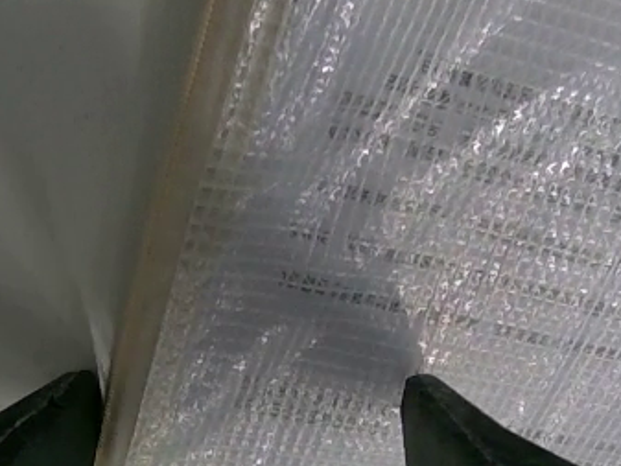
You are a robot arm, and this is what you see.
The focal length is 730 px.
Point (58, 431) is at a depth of 4.6 in.
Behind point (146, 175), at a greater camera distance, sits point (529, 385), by 1.4 in.
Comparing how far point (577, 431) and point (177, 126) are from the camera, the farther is point (577, 431).
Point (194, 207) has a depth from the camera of 5.3 in.
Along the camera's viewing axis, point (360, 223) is 5.6 in out.
